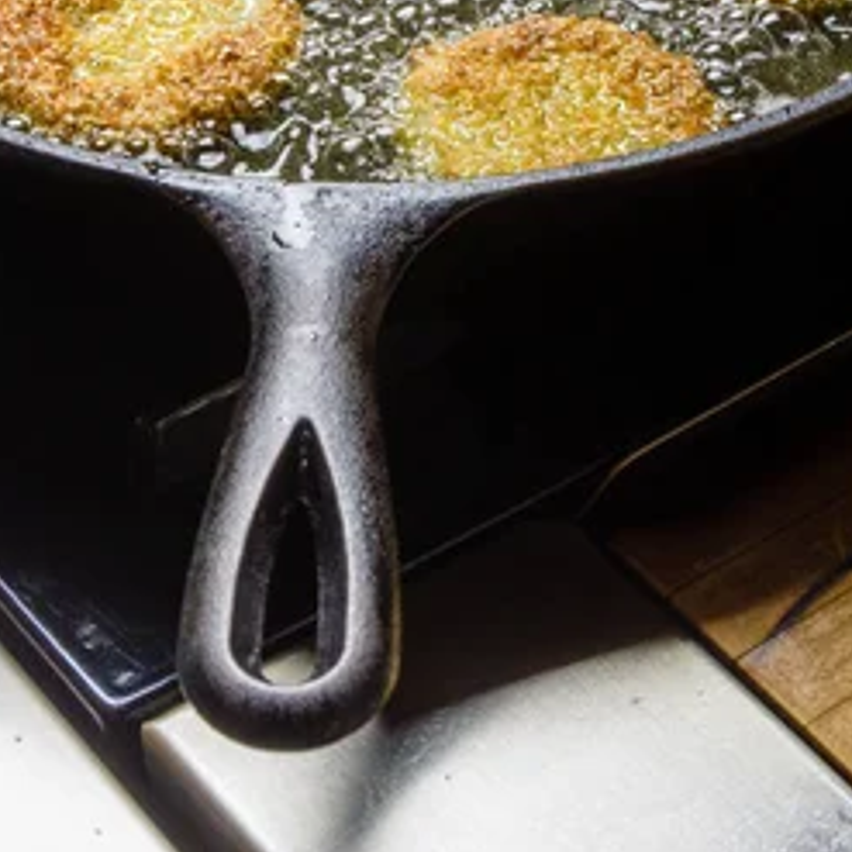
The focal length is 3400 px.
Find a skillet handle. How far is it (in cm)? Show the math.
Pixel: (305, 470)
Edges: (277, 746), (325, 194)
Apparent size = √((325 - 277)² + (746 - 194)²) = 554 px
Physical size ≈ 10.0 cm
Distance = focal length · physical size / apparent size = 3400 · 10.0 / 554 = 61.4 cm
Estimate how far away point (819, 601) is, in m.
0.70
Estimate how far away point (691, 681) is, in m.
0.69
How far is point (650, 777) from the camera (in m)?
0.67
